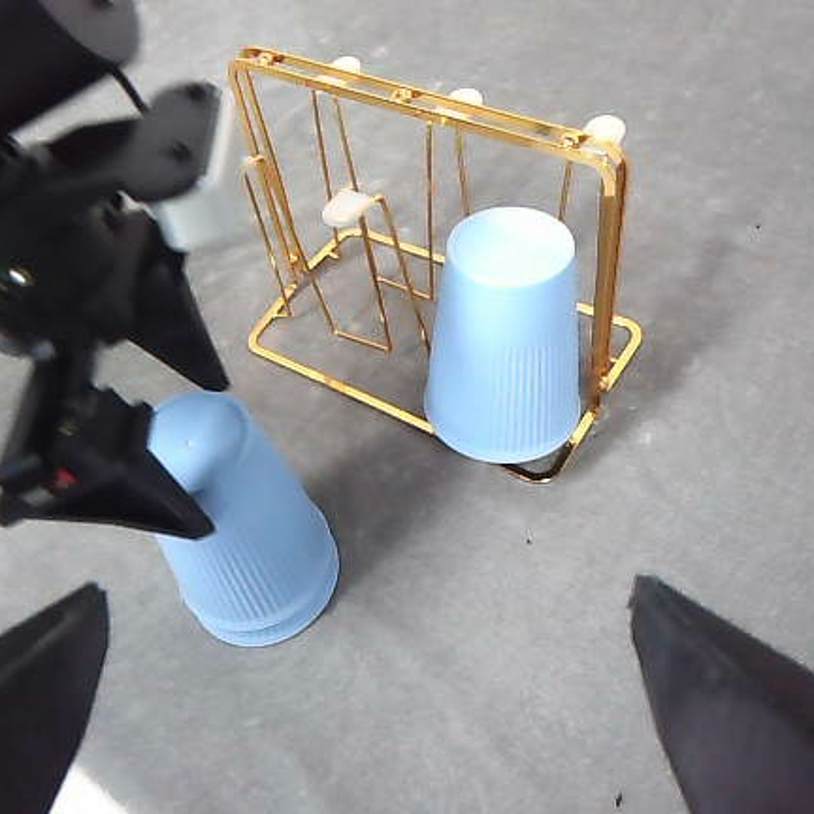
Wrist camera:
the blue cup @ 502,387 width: 6.7 cm
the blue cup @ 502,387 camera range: 39.8 cm
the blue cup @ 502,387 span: 12.6 cm
